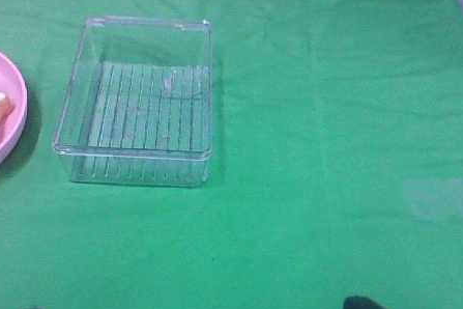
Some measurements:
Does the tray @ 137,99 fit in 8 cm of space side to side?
no
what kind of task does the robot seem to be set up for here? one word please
sorting
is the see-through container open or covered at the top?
open at the top
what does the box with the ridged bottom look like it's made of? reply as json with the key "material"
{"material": "clear plastic"}
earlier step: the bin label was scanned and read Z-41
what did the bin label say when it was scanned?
it said Z-41
